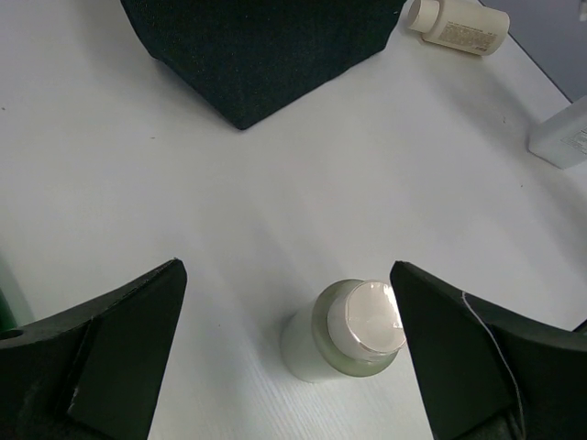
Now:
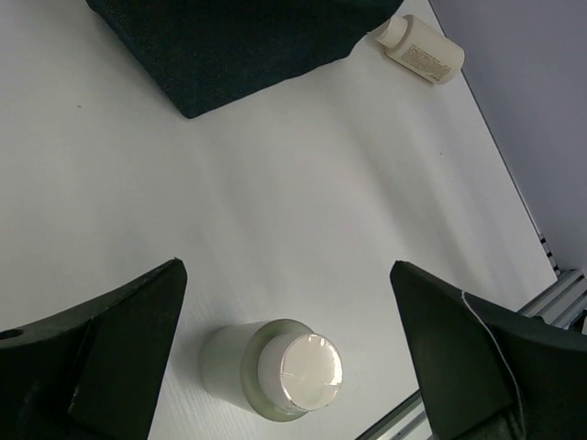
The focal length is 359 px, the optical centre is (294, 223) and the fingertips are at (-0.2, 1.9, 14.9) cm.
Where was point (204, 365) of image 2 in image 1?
[285, 349]
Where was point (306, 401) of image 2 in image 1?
[379, 344]
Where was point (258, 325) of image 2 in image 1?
[323, 291]
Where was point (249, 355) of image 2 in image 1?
[317, 315]
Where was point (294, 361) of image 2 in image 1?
[358, 306]
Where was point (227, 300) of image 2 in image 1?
[295, 282]
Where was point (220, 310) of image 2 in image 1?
[292, 293]
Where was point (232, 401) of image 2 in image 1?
[317, 374]
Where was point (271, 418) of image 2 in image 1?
[357, 374]
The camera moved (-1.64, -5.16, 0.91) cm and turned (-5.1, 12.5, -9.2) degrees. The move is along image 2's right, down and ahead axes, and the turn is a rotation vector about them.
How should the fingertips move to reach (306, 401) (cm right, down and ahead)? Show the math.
In image 1: (379, 344)
Lens distortion: small
With the camera's turn undone = (379, 344) rotated by (5.1, -12.5, 9.2) degrees = (281, 312)
Disparity in y = 312 - 401 = -89 px
Pixels from centre = 312 - 223 = 89 px
Depth = (focal length * move down - pixels from centre * move ahead) / disparity = (359 * (-5.16) - 89 * 0.91) / (-89) = (-1852.44 - 80.99) / (-89) = -1933.43 / (-89) = 21.7 cm
Right of the camera = (x - centre x) * depth / focal length = (306 - 294) * 21.7 / 359 = 0.7 cm
Down from the camera = (y - centre y) * depth / focal length = (401 - 223) * 21.7 / 359 = 10.8 cm
Offset = (right, down, depth) - fingertips = (0.7, 10.8, 21.7) - (-0.2, 1.9, 14.9) = (0.9, 8.9, 6.8) cm
Would the fingertips close on that exact spot? no
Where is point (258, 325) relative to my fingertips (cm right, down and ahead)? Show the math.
In image 1: (323, 291)
Lens distortion: small
With the camera's turn undone = (323, 291) rotated by (5.1, -12.5, 9.2) degrees = (236, 256)
Disparity in y = 256 - 325 = -69 px
Pixels from centre = 256 - 223 = 33 px
Depth = (focal length * move down - pixels from centre * move ahead) / disparity = (359 * (-5.16) - 33 * 0.91) / (-69) = (-1852.44 - 30.03) / (-69) = -1882.47 / (-69) = 27.3 cm
Right of the camera = (x - centre x) * depth / focal length = (258 - 294) * 27.3 / 359 = -2.7 cm
Down from the camera = (y - centre y) * depth / focal length = (325 - 223) * 27.3 / 359 = 7.8 cm
Offset = (right, down, depth) - fingertips = (-2.7, 7.8, 27.3) - (-0.2, 1.9, 14.9) = (-2.5, 5.9, 12.4) cm
Would the fingertips close on that exact spot? no
